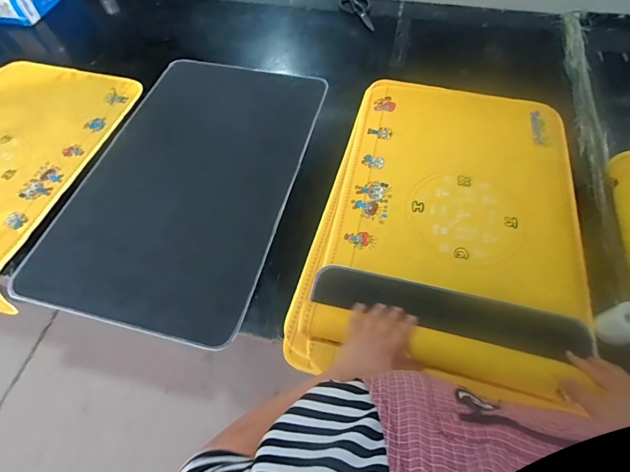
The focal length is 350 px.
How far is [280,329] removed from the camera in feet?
2.129

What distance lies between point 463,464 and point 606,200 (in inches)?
30.26

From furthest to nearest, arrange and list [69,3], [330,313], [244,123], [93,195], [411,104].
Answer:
[69,3], [244,123], [411,104], [93,195], [330,313]

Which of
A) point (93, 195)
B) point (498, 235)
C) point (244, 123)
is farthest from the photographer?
point (244, 123)

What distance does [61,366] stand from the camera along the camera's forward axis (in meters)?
1.425

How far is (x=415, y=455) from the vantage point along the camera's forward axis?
0.245 meters

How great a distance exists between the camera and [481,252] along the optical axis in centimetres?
71.6

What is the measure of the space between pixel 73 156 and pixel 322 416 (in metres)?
0.936

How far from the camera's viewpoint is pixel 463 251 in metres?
0.709

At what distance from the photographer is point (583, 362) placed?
555mm

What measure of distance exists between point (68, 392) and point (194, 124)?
1223 millimetres

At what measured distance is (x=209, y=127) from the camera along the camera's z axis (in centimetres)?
102.4

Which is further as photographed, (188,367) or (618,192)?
(188,367)

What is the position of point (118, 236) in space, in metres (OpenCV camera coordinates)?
(-0.452, 0.002, 0.798)

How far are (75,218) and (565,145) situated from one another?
3.896 ft

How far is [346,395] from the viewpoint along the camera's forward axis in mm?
326

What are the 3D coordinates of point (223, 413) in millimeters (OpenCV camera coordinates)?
(-363, 703, 1369)

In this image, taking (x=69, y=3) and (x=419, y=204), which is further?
(x=69, y=3)

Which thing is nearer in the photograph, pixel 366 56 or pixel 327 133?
pixel 327 133

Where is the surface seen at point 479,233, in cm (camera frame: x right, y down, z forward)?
(34.8, -0.5, 73.5)

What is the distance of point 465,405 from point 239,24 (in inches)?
52.62

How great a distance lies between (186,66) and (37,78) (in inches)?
19.05

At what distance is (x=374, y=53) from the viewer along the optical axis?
43.26 inches
